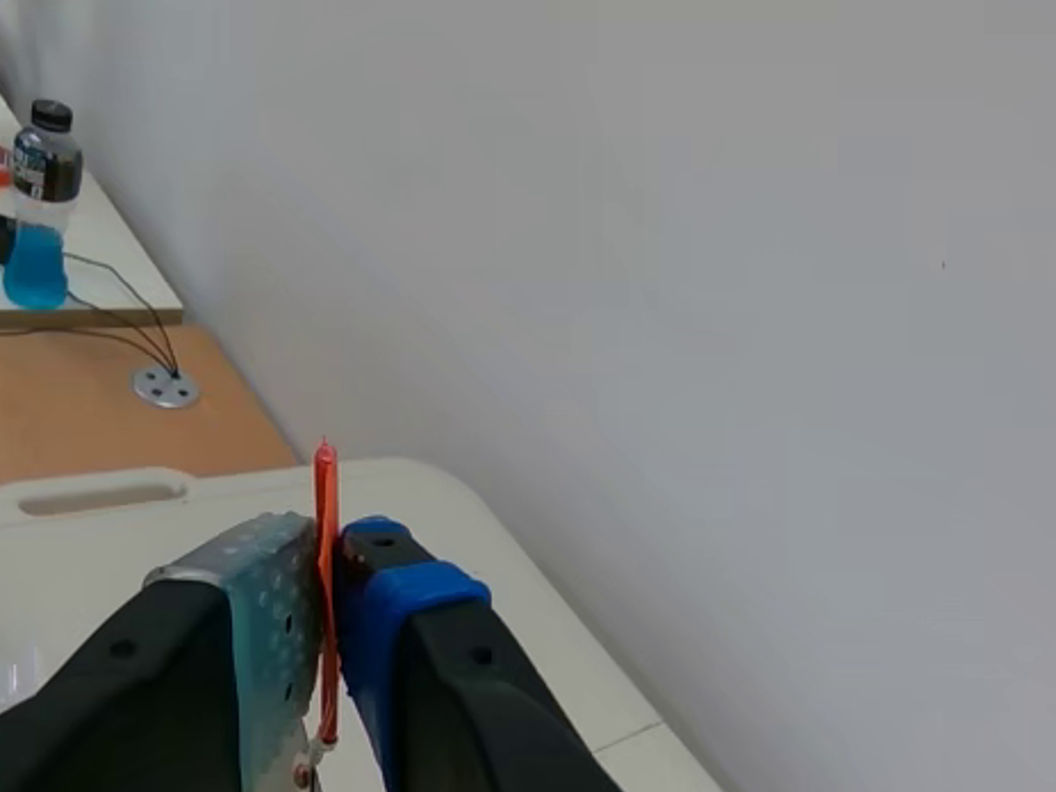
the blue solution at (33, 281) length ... 9.2 cm.
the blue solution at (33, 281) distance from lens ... 101.0 cm.
